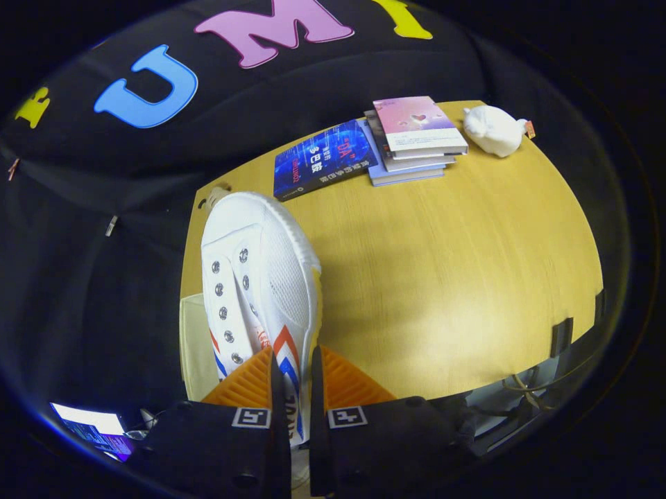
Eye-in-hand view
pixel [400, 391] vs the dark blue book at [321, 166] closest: Pixel [400, 391]
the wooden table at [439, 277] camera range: 37 cm
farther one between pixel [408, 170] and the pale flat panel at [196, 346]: Pixel [408, 170]
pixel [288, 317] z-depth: 12 cm
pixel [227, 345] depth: 13 cm
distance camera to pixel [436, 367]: 31 cm
